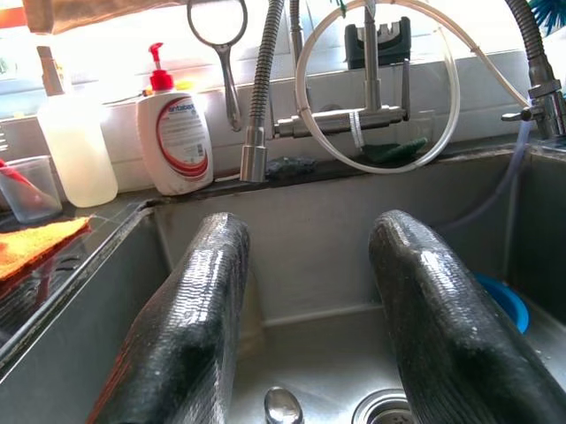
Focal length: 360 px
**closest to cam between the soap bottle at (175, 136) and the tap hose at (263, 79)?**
The tap hose.

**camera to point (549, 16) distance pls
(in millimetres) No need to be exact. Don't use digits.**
Three hundred thirty-five millimetres.

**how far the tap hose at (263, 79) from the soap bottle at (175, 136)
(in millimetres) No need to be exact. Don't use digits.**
One hundred ninety-one millimetres.

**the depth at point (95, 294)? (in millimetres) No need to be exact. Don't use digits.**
Three hundred five millimetres.

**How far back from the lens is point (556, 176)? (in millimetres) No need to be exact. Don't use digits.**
Four hundred thirty-three millimetres.

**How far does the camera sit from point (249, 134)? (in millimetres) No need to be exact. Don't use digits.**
Three hundred fifteen millimetres.

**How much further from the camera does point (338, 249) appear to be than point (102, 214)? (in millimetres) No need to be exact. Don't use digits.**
Seventy millimetres.

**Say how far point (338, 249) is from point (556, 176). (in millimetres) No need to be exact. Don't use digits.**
Two hundred ninety-three millimetres.

